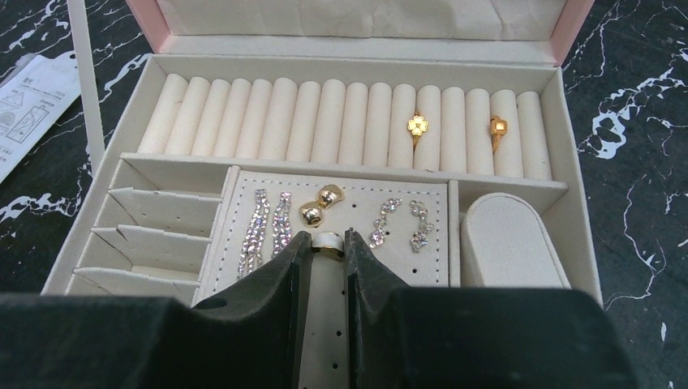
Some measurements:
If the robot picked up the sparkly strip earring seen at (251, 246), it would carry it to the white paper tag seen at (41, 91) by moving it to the left in the frame.
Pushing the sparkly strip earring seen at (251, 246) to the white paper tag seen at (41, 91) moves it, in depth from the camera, farther
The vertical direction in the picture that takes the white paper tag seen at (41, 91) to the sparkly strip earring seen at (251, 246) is down.
